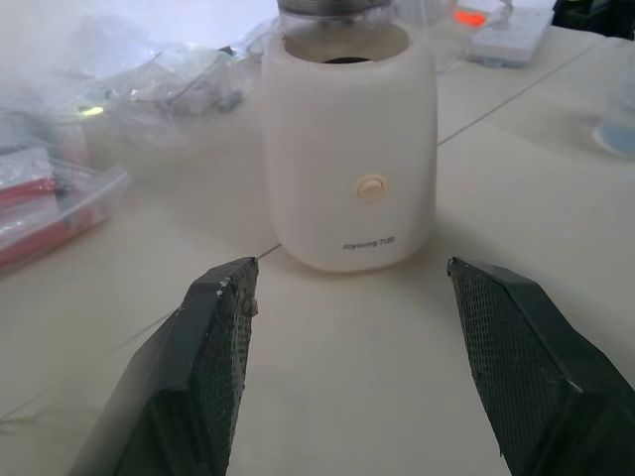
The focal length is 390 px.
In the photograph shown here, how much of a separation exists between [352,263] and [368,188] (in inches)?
2.42

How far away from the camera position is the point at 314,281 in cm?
28.9

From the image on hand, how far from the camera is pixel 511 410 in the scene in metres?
0.07

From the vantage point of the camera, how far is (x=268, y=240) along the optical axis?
330 millimetres

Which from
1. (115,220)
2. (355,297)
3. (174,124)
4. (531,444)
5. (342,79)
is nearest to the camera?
(531,444)

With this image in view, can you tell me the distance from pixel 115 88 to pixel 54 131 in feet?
0.28

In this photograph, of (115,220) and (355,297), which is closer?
(355,297)

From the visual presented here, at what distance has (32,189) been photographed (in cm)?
33.8

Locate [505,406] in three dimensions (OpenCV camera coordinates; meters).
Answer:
(0.037, 0.032, 0.073)

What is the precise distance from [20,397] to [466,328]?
0.887ft

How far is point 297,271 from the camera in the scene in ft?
0.98

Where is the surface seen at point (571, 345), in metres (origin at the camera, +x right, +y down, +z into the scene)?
(0.042, 0.017, 0.062)

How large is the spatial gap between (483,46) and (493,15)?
0.12 meters

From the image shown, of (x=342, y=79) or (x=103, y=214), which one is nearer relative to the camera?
(x=342, y=79)

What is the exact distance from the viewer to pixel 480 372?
8.4 centimetres

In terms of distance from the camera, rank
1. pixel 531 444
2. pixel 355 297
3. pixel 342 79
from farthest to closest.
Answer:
pixel 355 297, pixel 342 79, pixel 531 444

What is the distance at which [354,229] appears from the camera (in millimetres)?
275

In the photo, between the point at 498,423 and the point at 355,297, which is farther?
the point at 355,297

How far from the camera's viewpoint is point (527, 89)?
49.1 cm

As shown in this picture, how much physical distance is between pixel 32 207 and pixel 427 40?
1.106ft

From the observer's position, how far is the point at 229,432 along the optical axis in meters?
0.07

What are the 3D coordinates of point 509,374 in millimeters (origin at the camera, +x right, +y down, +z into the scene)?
(36, 25, 72)

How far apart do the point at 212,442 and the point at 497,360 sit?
0.182ft
